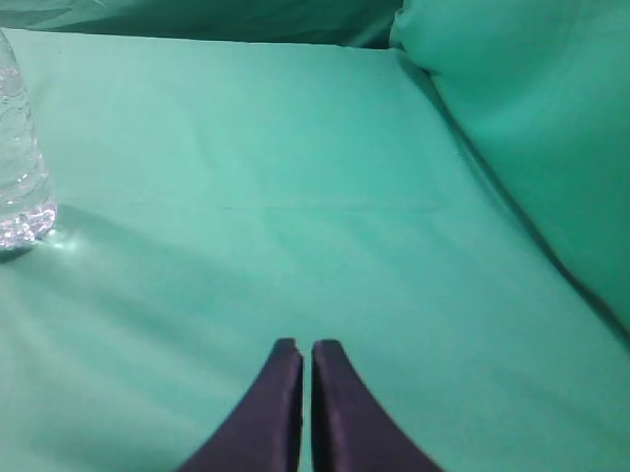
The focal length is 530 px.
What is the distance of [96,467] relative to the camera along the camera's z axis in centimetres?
24.0

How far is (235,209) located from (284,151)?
92mm

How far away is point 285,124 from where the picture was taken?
494 millimetres

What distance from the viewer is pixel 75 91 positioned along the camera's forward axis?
517 millimetres

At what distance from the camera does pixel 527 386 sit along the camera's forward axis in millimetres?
285

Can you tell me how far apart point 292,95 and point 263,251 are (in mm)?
243

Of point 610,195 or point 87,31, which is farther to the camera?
point 87,31

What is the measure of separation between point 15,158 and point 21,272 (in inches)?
2.81

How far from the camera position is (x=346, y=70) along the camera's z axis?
1.956 ft

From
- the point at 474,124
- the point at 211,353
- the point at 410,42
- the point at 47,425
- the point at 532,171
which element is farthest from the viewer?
the point at 410,42

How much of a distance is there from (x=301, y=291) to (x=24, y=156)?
183 millimetres

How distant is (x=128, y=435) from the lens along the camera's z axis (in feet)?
0.828

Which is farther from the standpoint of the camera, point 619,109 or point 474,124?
point 474,124

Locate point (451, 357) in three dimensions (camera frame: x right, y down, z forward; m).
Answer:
(0.076, 0.067, 0.297)

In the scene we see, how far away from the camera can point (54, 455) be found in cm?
24.3

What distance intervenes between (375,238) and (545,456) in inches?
6.65

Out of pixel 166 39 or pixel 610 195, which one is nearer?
pixel 610 195

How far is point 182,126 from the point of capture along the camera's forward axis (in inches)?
18.90

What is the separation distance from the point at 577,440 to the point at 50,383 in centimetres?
26.3

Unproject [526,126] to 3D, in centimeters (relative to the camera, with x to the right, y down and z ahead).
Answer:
(15.1, -7.9, 38.1)

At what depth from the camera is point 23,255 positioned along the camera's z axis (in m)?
0.338

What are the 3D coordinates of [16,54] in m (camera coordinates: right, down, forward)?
(-0.327, -0.200, 0.574)

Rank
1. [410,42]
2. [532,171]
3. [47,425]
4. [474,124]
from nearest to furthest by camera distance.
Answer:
1. [47,425]
2. [532,171]
3. [474,124]
4. [410,42]
